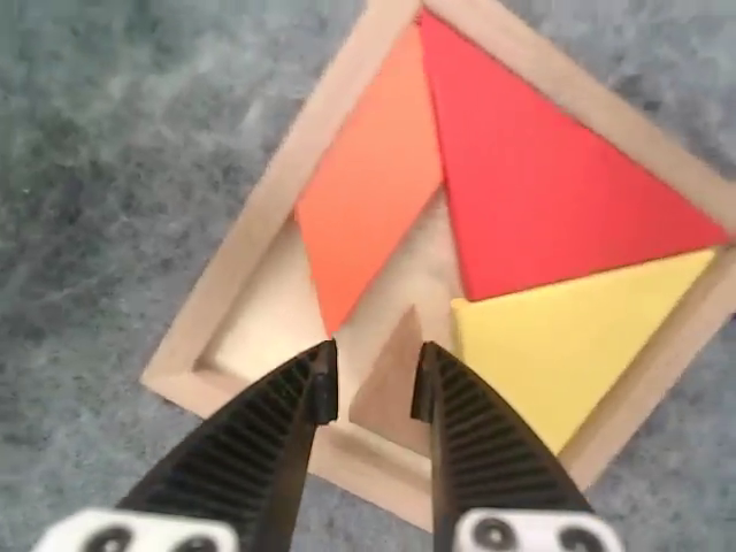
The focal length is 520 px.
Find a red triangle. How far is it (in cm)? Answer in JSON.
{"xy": [550, 206], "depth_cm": 12.5}
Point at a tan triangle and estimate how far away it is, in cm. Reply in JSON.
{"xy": [382, 401], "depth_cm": 14.3}
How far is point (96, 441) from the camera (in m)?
0.142
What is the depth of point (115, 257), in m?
0.131
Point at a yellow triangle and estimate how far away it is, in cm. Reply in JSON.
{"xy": [553, 345], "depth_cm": 13.5}
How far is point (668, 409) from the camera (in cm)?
15.1
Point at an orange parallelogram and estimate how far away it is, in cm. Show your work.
Location: (376, 177)
Edge pixels: (328, 150), (420, 211)
Size in the image = √((420 - 328)² + (211 - 150)²) = 110 px
Actual size ≈ 2.6 cm
Depth = focal length × actual size / size in the image = 520 × 2.6 / 110 = 12.3 cm
